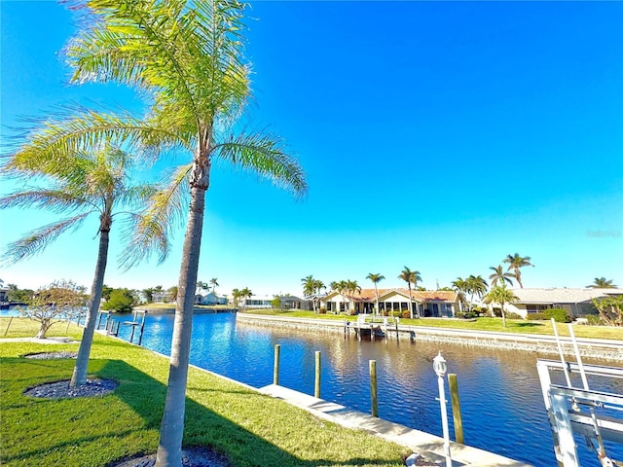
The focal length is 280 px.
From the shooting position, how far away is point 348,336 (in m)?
33.8

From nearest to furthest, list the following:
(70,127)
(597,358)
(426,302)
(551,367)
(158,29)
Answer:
(158,29), (70,127), (551,367), (597,358), (426,302)

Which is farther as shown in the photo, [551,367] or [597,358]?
[597,358]

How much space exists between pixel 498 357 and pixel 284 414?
2233 cm

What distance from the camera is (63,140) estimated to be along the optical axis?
192 inches

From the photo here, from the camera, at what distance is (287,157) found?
20.7 feet

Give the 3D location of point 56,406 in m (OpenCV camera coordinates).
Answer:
(-5.74, 3.90, 6.41)

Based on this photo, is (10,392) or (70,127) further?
(10,392)

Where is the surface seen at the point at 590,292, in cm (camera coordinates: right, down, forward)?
(4256, 899, 4334)

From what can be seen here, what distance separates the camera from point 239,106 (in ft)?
20.0

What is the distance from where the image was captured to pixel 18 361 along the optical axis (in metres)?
10.2

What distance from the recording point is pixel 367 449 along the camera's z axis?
5559 mm

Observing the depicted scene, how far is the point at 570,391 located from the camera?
4984 mm

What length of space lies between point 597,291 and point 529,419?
4719cm

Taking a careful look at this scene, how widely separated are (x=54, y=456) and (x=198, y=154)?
5.32 metres

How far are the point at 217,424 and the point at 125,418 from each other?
1.91m

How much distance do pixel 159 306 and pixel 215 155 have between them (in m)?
86.0

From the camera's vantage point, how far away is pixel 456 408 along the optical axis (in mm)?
7785

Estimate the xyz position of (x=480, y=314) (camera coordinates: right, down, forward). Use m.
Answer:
(29.06, 13.99, 48.88)

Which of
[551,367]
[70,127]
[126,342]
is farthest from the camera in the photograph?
[126,342]

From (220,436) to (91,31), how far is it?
7395mm

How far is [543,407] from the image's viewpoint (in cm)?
1270

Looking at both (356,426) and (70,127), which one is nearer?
(70,127)
